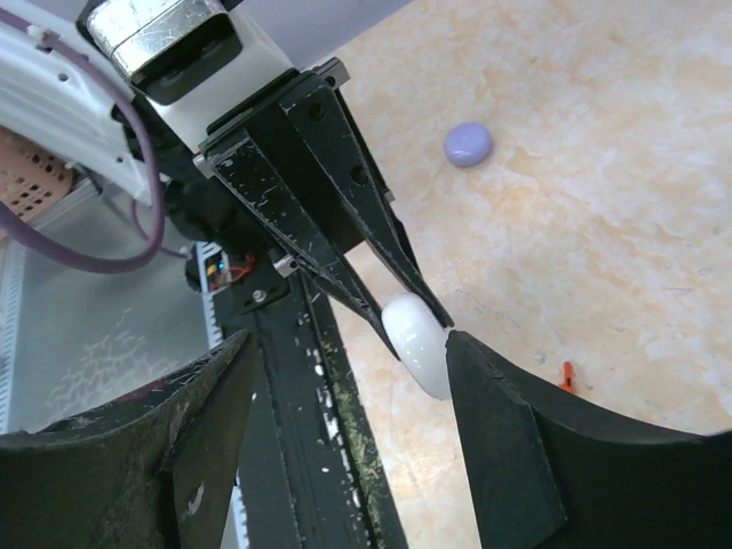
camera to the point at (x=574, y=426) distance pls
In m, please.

I'd say 0.072 metres.

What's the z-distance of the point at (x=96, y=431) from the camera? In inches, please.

Close to 2.7 inches.

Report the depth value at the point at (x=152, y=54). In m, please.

It's roughly 0.147 metres from the lens.

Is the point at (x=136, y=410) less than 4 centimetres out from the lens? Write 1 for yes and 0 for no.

0

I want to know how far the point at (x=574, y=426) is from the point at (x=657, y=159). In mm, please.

They're about 424 millimetres apart.

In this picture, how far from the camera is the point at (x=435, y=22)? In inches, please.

Roughly 23.0 inches from the viewpoint.

